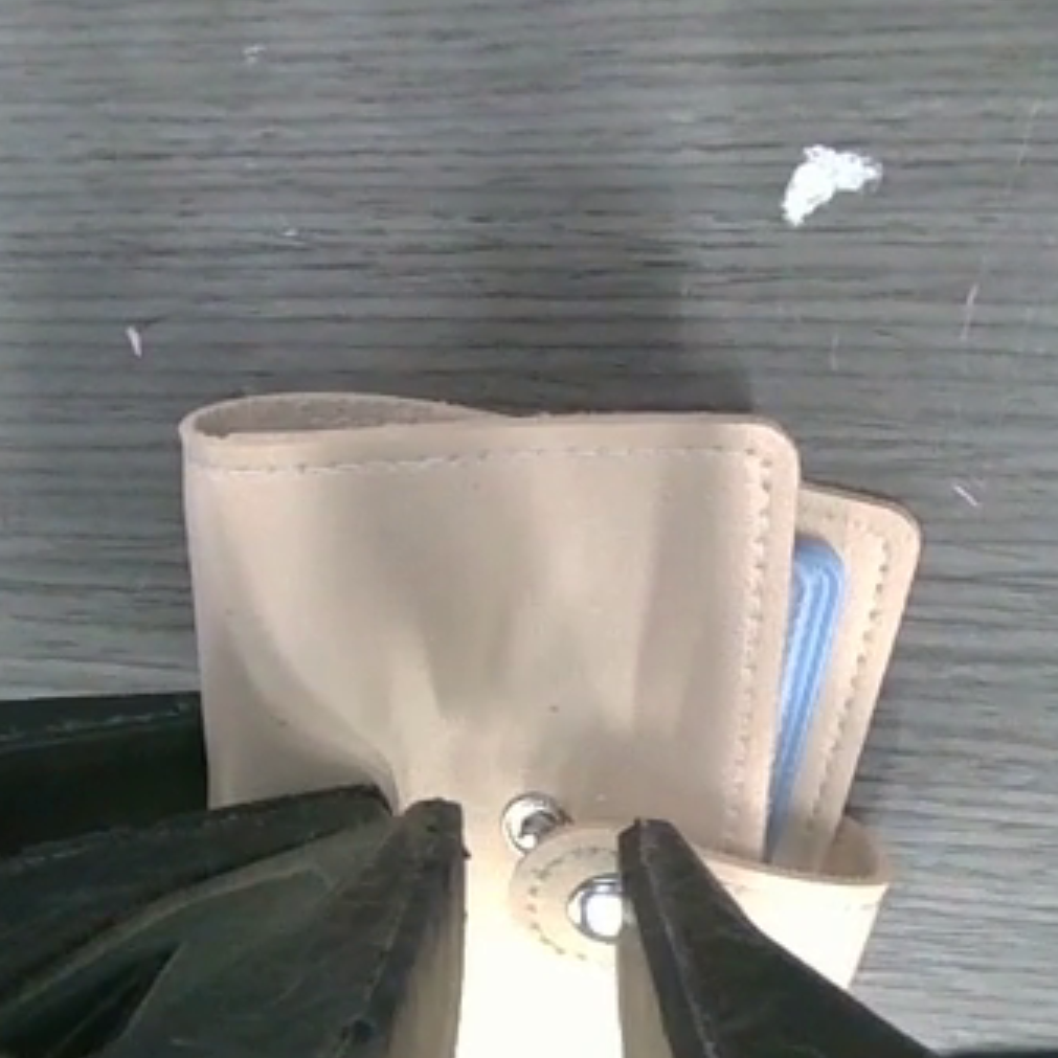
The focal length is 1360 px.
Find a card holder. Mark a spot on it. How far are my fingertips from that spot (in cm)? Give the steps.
Where the fingertips would meet: pixel (535, 849), depth ≈ 14.9 cm
Card holder: pixel (494, 588), depth ≈ 14.6 cm
Ahead = object depth − fingertip depth = 14.6 − 14.9 = -0.3 cm
Right of the fingertips ≈ -0.4 cm
Down from the fingertips ≈ -2.8 cm
Distance = √(ahead² + right² + down²) = √((-0.3)² + (-0.4)² + (-2.8)²) = 2.8 cm
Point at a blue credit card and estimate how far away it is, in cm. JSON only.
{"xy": [817, 563], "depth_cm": 15.3}
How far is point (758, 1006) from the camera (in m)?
0.092
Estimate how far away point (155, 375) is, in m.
0.166
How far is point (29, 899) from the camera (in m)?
0.120
